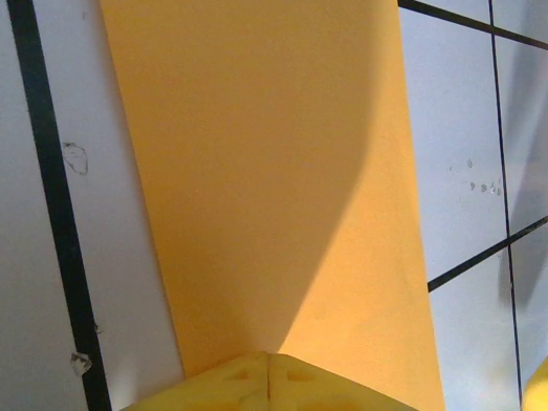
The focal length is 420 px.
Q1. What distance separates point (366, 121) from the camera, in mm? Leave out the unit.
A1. 128

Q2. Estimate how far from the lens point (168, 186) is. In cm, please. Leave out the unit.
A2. 8.2

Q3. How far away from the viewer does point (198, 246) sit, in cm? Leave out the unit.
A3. 8.6

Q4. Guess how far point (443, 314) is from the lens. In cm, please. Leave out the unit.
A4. 15.8

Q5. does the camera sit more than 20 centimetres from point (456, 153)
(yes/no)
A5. No

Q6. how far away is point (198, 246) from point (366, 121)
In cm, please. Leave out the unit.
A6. 6.9

